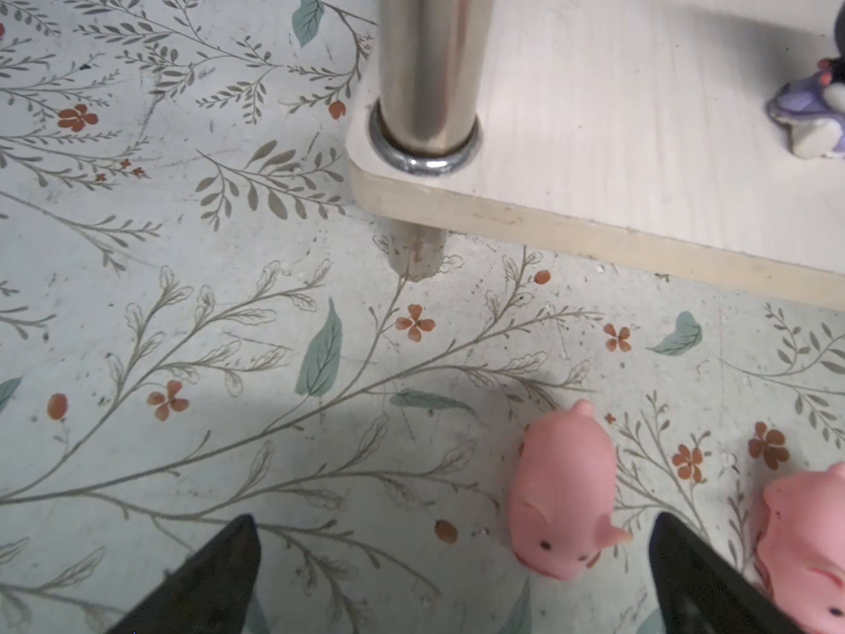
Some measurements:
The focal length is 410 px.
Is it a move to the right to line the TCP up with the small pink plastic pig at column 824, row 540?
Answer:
Yes.
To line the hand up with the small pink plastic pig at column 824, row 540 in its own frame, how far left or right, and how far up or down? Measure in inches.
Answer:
Right 4.5 inches; down 1.2 inches.
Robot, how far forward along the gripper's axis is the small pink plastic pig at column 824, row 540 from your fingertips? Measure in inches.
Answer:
About 0.8 inches.
